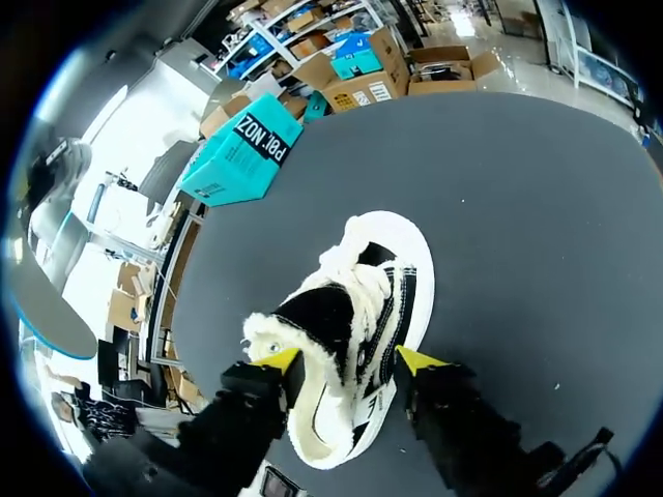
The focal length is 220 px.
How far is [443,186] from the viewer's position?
0.748 feet

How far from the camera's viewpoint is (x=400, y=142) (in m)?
0.29

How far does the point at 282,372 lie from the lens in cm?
7.6

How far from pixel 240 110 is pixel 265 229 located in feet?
4.73

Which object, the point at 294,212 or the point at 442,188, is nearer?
the point at 442,188

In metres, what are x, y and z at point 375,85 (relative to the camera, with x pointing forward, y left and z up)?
(0.967, -0.174, 1.074)

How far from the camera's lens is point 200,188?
1.515 feet

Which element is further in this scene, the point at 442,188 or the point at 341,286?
the point at 442,188

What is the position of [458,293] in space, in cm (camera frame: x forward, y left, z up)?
(18.4, -10.5, -2.7)

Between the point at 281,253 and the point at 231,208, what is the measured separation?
0.999 feet

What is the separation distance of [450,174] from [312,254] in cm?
20.7

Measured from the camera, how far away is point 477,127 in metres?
0.23

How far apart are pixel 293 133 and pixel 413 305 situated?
483mm

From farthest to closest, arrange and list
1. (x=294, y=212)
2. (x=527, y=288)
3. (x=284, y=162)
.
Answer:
(x=284, y=162) > (x=294, y=212) > (x=527, y=288)

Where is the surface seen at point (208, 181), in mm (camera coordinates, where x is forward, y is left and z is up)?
(406, 320, 194)

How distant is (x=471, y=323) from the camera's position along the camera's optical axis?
0.17 meters

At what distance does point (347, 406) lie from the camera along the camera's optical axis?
0.387ft

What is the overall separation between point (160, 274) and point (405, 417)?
1347 mm

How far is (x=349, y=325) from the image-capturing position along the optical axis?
122 millimetres

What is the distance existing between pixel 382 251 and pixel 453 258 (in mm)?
78

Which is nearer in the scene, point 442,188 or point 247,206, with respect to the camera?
point 442,188

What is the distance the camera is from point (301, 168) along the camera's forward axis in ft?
1.29

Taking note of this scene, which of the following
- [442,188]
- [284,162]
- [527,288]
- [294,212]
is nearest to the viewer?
[527,288]
